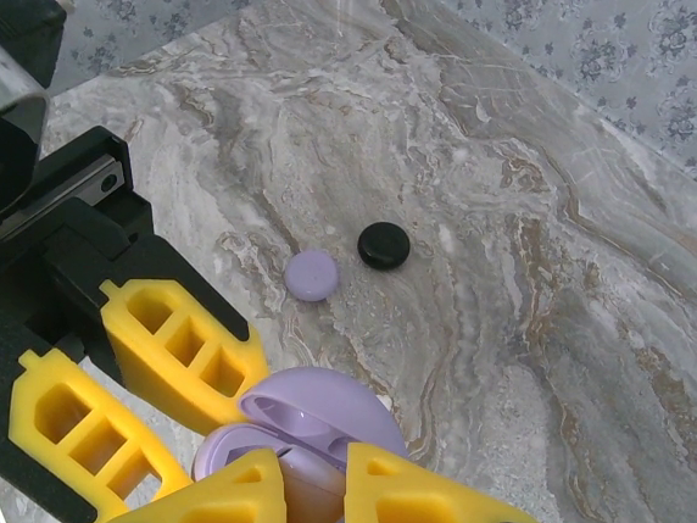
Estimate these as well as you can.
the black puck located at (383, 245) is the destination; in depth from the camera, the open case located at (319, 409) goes farther
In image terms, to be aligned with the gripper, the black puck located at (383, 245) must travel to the left.
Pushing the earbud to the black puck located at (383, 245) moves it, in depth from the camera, farther
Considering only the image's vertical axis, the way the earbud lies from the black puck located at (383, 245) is down.
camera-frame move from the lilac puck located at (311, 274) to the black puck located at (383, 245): 67 mm to the right, 28 mm up and 11 mm forward
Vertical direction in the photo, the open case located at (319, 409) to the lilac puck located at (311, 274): up.
